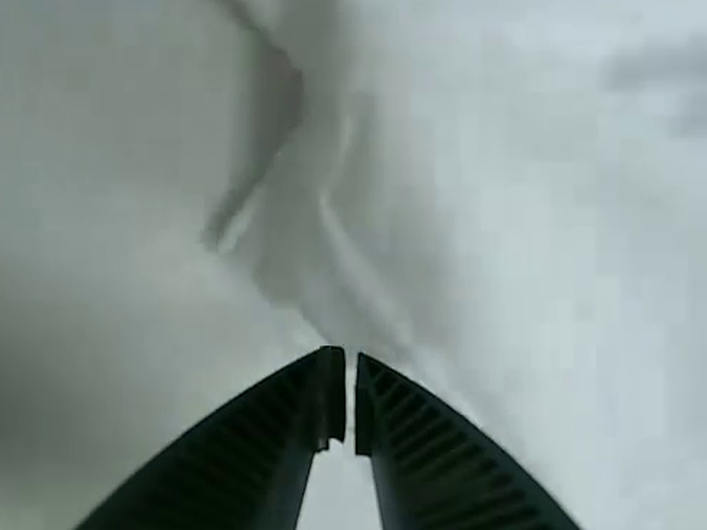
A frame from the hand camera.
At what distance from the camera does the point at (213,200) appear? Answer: roughly 14.9 cm
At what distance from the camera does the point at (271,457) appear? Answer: roughly 10.1 cm
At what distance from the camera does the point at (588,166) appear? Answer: roughly 14.3 cm
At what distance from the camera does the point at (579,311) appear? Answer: roughly 15.1 cm
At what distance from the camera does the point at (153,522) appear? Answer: roughly 8.7 cm
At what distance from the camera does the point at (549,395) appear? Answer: roughly 15.5 cm
